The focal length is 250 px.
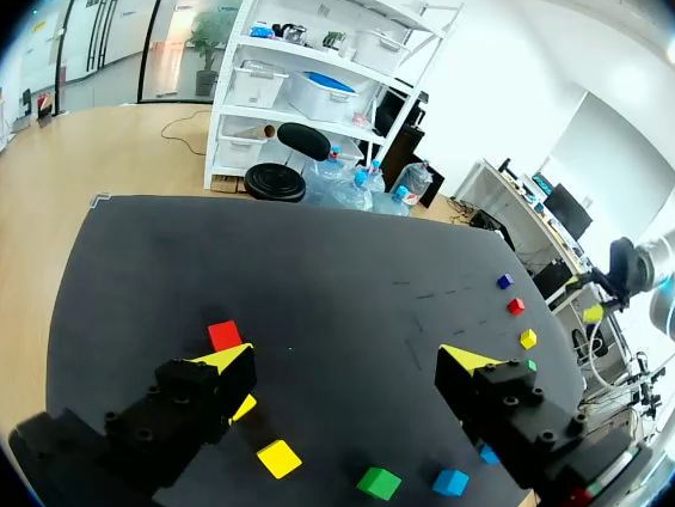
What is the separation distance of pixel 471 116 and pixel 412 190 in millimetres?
1127

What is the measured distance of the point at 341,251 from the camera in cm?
41.6

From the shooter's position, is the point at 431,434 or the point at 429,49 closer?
the point at 431,434

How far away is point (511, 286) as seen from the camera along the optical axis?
0.59 metres

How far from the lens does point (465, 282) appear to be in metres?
0.51

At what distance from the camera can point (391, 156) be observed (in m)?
1.81

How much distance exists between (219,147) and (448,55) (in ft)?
6.69

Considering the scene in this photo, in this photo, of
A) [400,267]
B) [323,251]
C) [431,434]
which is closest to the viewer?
[431,434]

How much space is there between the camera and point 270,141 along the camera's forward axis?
1483mm

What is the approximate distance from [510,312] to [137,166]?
2168mm

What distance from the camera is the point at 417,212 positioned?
2.19 meters

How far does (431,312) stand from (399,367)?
0.439ft

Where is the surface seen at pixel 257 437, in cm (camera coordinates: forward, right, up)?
(19.3, -8.2, -18.3)

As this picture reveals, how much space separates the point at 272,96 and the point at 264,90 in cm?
6.3

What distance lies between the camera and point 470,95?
184.0 cm

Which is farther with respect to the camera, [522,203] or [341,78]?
[522,203]

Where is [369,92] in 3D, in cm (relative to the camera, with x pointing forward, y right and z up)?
(166.7, 24.2, 125.7)

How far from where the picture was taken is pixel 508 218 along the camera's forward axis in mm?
2688

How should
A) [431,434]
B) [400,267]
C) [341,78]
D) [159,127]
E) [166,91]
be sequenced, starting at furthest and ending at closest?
[166,91], [159,127], [341,78], [400,267], [431,434]

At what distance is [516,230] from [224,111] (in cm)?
329.2

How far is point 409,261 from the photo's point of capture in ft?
1.55

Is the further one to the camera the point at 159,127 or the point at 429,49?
the point at 159,127

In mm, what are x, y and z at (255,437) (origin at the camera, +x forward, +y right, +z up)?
(192, -84, -182)
